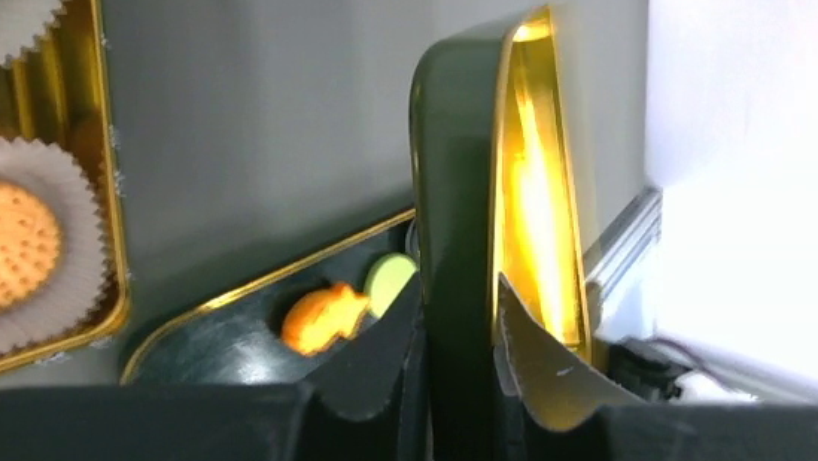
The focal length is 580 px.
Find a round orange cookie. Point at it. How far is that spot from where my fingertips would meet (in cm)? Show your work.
Where the fingertips would meet: pixel (459, 285), depth ≈ 14.9 cm
Round orange cookie: pixel (17, 231), depth ≈ 20.8 cm
Ahead = object depth − fingertip depth = 20.8 − 14.9 = 5.9 cm
Right of the fingertips ≈ -15.9 cm
Down from the fingertips ≈ -1.1 cm
Total distance = √(ahead² + right² + down²) = √(5.9² + (-15.9)² + (-1.1)²) = 17.0 cm
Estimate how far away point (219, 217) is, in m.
0.29
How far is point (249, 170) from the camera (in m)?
0.30
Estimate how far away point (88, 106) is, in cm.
21.2
